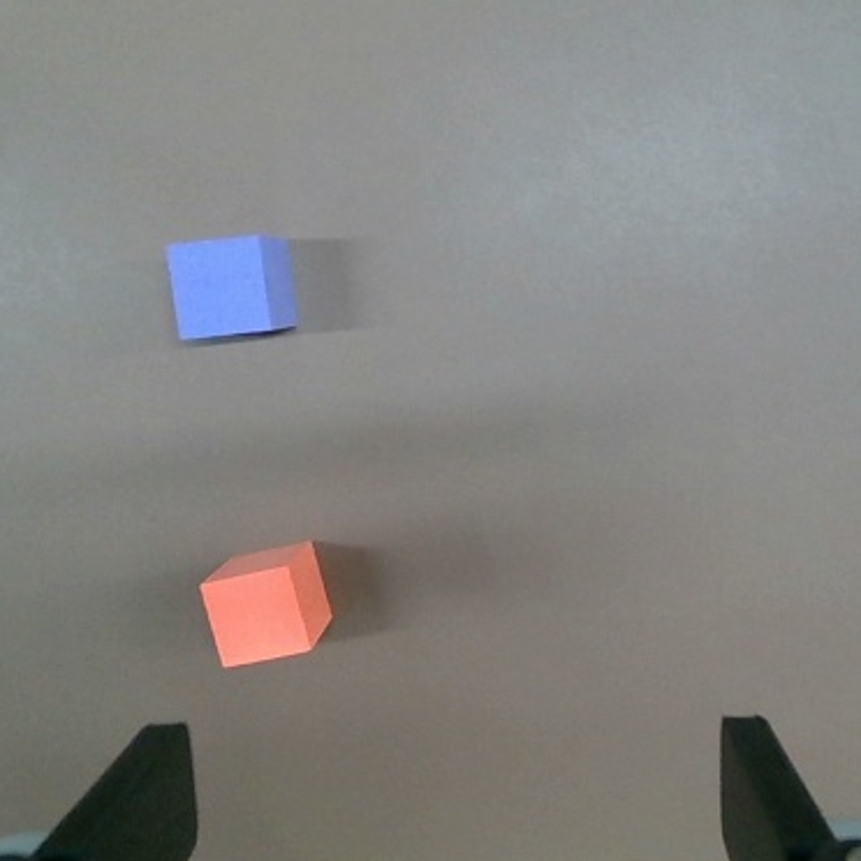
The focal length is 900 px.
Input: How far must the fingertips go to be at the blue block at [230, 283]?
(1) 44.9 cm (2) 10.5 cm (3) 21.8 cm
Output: 1
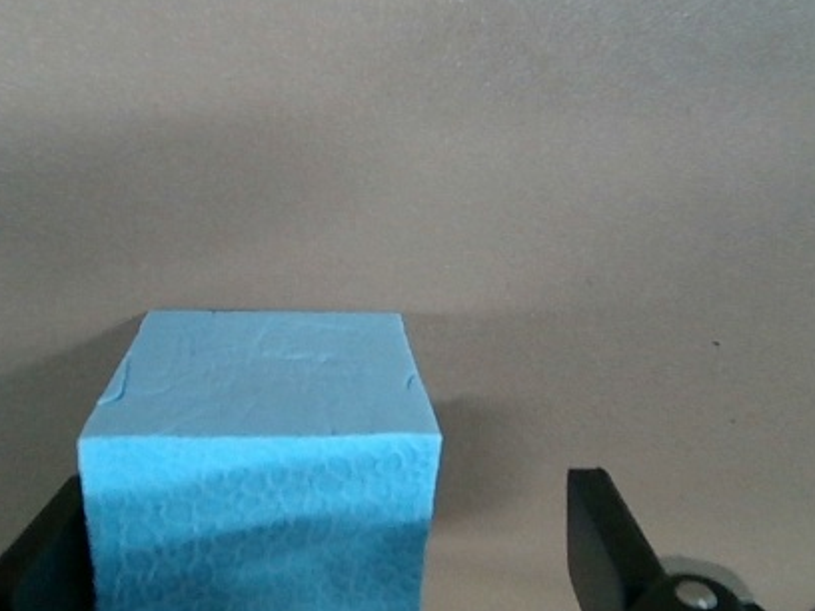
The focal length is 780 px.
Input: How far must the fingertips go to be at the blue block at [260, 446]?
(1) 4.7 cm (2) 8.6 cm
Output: 1
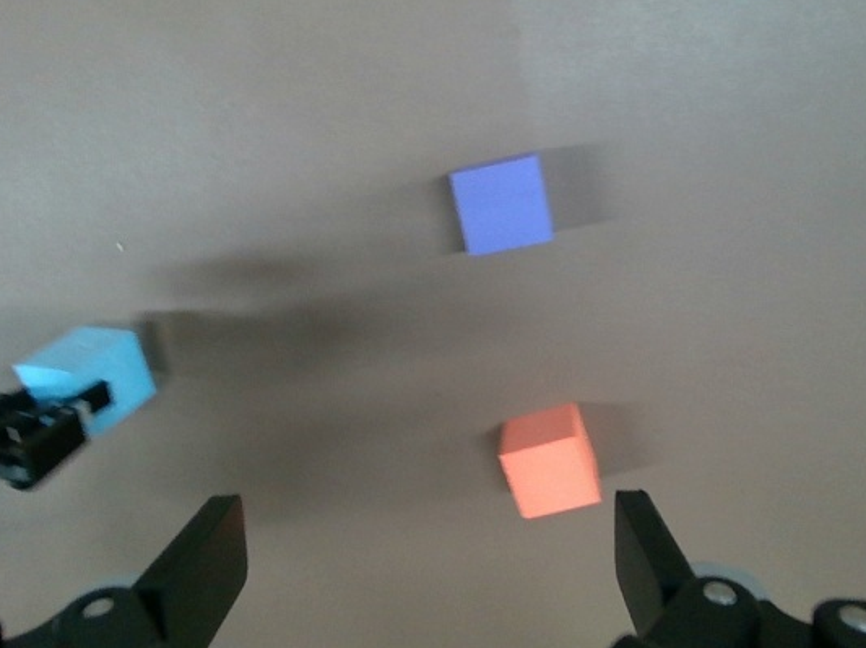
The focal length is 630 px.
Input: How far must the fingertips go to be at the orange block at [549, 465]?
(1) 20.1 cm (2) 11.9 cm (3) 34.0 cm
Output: 3
